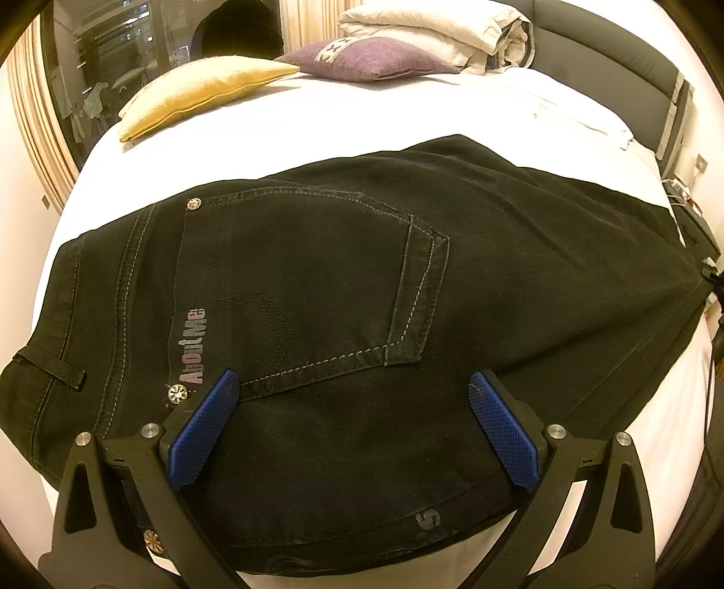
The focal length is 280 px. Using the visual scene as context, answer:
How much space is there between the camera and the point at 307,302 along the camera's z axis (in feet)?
0.43

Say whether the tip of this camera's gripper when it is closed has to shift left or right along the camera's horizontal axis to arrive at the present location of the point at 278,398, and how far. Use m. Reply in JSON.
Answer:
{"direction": "left", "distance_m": 0.032}

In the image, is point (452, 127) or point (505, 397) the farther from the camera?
point (452, 127)

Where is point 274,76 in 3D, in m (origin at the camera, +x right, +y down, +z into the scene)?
(-0.188, -0.508, 0.492)

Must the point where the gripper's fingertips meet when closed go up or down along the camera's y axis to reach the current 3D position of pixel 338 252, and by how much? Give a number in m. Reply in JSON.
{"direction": "up", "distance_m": 0.056}

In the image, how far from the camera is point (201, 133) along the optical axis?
1.213 feet

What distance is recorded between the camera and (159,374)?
10.9 centimetres

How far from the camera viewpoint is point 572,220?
0.17 metres

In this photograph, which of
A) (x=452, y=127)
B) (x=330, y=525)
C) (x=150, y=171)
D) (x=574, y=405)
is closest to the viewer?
(x=330, y=525)

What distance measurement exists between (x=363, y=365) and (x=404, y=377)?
0.02 metres

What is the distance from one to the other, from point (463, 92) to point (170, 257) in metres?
0.82

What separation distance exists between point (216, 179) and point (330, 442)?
280 millimetres

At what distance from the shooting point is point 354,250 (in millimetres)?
144

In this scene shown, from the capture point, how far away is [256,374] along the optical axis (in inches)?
4.48

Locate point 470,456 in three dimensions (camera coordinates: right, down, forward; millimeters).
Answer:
(47, 66, 91)

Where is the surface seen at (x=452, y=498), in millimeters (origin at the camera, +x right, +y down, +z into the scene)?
(37, 78, 79)

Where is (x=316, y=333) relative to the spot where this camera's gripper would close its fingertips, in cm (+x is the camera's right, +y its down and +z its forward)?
(-1.7, -1.6, -0.6)

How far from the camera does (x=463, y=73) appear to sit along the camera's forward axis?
91.8 cm

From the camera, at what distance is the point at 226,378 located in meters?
0.10

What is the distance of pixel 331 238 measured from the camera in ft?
0.48

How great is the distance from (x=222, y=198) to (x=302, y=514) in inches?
7.11

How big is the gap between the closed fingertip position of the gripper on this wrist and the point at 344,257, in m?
0.05

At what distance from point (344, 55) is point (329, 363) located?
746mm

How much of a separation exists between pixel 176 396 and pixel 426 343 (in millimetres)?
118

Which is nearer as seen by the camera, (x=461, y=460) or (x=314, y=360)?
(x=461, y=460)

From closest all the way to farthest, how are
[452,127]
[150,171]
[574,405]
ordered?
[574,405] < [150,171] < [452,127]

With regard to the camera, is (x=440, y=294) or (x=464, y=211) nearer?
(x=440, y=294)
